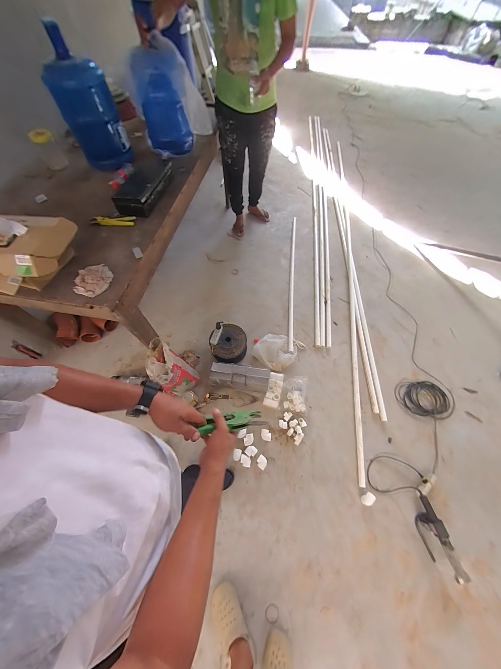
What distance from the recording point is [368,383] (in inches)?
57.81

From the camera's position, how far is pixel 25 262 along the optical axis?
2.349 ft

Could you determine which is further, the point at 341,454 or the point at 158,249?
the point at 341,454

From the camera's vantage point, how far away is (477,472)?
1.221 m

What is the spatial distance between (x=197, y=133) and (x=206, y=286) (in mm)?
984

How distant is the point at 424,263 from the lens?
2.110 meters

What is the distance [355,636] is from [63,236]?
6.477 ft

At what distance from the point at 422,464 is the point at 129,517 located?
154.5 cm

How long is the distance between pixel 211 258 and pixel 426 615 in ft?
8.123

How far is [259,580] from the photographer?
3.354ft

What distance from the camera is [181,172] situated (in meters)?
1.224

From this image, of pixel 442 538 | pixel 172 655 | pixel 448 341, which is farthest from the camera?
pixel 448 341

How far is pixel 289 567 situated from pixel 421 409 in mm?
1164

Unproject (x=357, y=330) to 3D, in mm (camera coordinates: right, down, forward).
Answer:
(787, -31, 1634)

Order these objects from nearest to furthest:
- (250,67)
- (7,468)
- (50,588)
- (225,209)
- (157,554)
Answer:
(50,588) → (7,468) → (157,554) → (250,67) → (225,209)

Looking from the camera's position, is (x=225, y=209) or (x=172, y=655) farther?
(x=225, y=209)

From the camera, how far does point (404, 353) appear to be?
1578 mm

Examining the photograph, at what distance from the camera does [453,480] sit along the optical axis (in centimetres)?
121.6

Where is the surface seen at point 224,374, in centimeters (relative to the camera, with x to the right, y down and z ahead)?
(-16.3, 25.0, 137.4)

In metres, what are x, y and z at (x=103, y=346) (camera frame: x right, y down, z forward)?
(-1.047, 0.083, 1.581)

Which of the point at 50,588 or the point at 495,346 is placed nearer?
the point at 50,588

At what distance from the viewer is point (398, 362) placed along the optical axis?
1.554 m

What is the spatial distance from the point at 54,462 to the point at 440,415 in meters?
1.854
